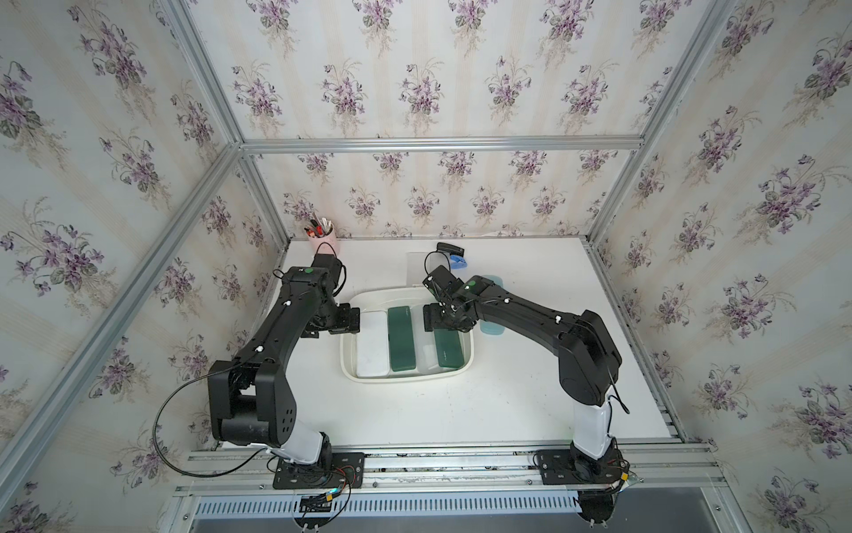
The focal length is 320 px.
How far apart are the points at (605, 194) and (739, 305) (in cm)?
54.6
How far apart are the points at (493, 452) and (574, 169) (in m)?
0.887
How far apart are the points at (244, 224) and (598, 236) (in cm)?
124.7
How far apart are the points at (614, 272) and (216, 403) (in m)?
1.230
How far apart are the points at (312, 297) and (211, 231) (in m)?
0.498
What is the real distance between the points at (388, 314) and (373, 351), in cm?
12.0
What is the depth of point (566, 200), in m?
1.162
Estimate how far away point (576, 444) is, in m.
0.652
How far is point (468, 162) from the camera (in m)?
1.053
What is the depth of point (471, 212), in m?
1.192
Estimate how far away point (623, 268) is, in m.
1.114
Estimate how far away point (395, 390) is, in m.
0.887
